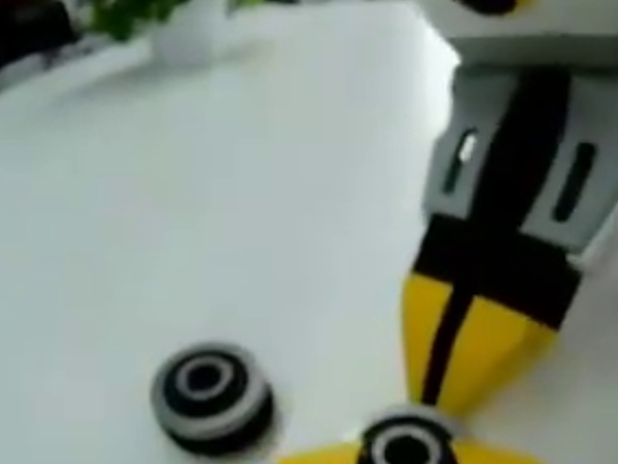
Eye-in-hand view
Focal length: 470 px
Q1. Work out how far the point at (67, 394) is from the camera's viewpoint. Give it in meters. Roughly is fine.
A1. 0.18

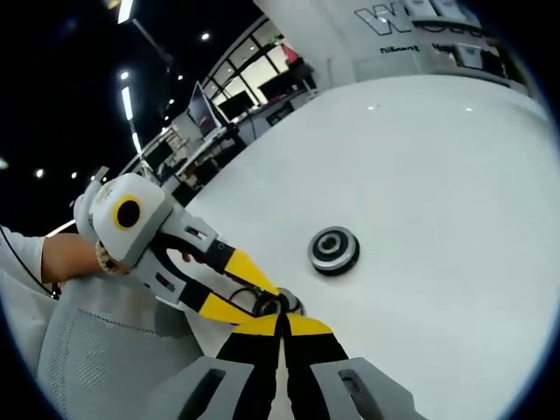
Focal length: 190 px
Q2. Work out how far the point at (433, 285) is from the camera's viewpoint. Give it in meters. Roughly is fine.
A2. 0.09

